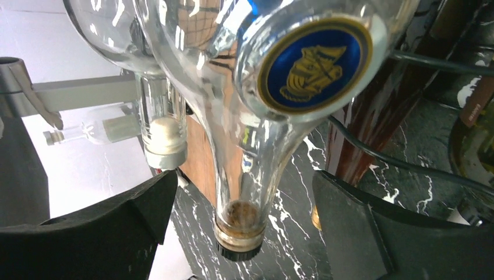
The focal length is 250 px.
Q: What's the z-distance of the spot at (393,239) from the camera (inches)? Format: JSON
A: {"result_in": 3}
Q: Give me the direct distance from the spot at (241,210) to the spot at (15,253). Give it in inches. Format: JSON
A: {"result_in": 4}
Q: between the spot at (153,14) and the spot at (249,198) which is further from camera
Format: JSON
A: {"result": "spot at (249,198)"}
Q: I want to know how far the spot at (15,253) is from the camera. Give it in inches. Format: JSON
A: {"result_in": 2}
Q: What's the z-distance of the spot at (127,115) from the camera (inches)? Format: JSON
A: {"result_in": 26}
